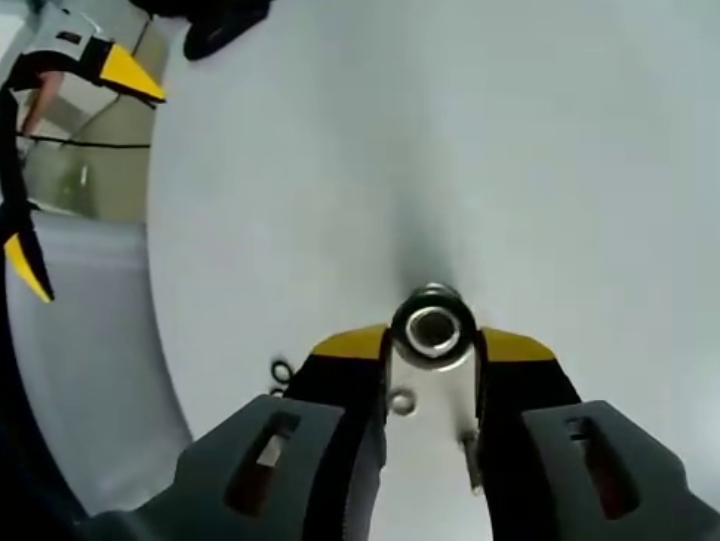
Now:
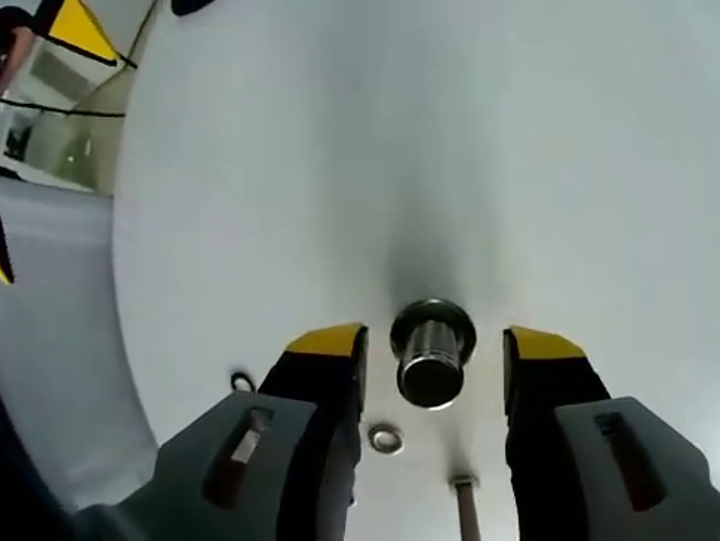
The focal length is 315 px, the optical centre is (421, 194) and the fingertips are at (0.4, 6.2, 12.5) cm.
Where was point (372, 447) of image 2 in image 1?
[392, 412]
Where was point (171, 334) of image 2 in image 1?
[210, 338]
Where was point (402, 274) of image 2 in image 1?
[403, 275]
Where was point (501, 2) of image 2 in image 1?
[475, 40]
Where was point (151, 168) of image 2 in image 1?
[180, 197]
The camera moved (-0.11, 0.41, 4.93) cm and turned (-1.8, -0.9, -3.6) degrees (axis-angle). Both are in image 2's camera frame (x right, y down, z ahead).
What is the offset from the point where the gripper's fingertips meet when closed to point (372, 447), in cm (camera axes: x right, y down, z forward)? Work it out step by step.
Same point in image 1: (392, 412)
Lens distortion: too large to triangulate
Depth ≈ 12.8 cm
Right of the camera ≈ -2.7 cm
Down from the camera ≈ 13.7 cm
Offset = (right, down, depth) − fingertips = (-2.7, 13.7, 12.8) − (0.4, 6.2, 12.5) = (-3.1, 7.5, 0.3) cm
Would the fingertips close on that exact spot? no
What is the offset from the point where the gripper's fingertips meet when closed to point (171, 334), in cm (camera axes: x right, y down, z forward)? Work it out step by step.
Same point in image 1: (210, 338)
Lens distortion: too large to triangulate
Depth ≈ 14.5 cm
Right of the camera ≈ -16.8 cm
Down from the camera ≈ 9.4 cm
Offset = (right, down, depth) − fingertips = (-16.8, 9.4, 14.5) − (0.4, 6.2, 12.5) = (-17.2, 3.2, 2.0) cm
Would the fingertips close on that exact spot? no
